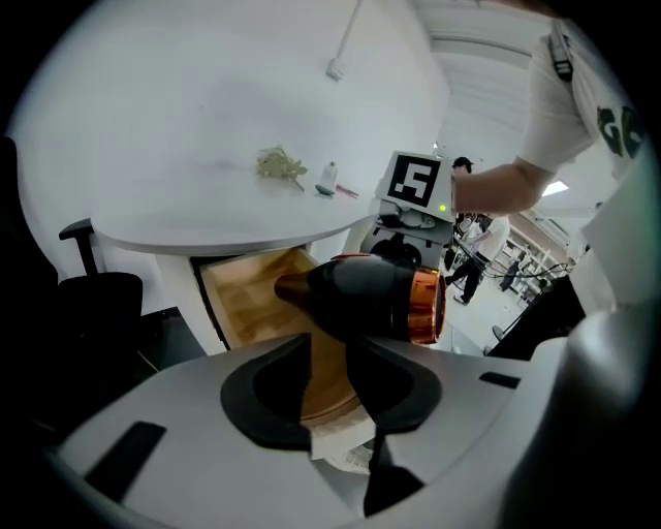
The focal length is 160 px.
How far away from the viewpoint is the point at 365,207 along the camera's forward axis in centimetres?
38.6

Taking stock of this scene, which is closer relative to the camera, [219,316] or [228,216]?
[228,216]

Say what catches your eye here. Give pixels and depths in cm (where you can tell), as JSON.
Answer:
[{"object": "tabletop", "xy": [207, 212], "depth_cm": 14.7}, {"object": "white paper liner", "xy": [341, 449]}, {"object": "dryer", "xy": [362, 299], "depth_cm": 10.4}, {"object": "black chair", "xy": [98, 301]}]

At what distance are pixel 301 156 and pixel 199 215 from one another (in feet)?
2.305

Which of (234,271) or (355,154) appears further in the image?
(355,154)

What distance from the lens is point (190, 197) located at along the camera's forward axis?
0.560 ft

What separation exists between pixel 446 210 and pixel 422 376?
15.6 centimetres

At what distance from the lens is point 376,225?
0.224 metres

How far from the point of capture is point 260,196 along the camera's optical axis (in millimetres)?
241

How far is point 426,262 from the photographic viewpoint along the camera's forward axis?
17.9 centimetres

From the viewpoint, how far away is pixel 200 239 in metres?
0.104

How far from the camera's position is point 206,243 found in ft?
0.336

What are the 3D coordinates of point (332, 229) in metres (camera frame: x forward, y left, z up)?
(0.191, -0.002, 0.041)

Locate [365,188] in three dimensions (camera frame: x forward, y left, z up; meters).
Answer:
(1.133, -0.273, 0.579)

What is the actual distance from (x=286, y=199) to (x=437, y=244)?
0.801 ft

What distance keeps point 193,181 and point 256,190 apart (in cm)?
15.6

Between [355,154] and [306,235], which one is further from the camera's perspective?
[355,154]

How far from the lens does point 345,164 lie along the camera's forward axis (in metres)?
0.874
